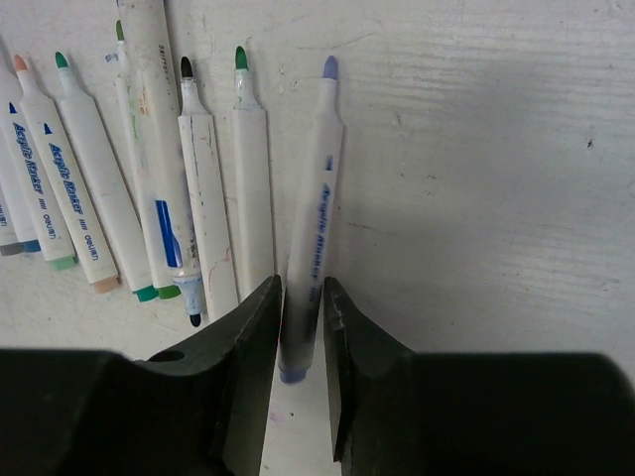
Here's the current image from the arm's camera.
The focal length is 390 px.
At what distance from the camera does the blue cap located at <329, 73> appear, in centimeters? Somewhere near 12.7 cm.
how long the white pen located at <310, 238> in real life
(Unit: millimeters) That's around 110 mm.
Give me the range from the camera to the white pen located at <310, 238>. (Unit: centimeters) The camera is 12.4 cm from the white pen located at <310, 238>.
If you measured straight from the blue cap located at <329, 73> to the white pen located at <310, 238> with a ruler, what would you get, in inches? It comes to 2.1 in.
